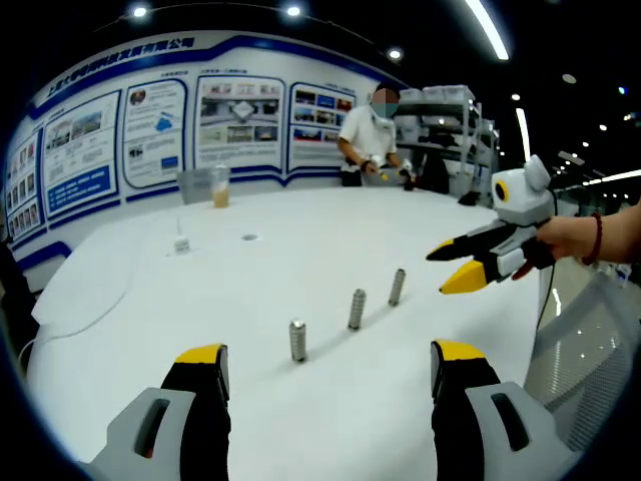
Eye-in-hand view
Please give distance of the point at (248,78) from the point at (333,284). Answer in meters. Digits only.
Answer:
2.301
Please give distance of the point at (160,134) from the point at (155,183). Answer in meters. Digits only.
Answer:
0.480
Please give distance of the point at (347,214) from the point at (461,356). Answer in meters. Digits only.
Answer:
0.683
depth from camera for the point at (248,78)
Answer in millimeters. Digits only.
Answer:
1575
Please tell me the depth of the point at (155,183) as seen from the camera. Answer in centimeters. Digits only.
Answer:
149.5
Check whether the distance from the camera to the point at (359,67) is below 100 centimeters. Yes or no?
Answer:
No
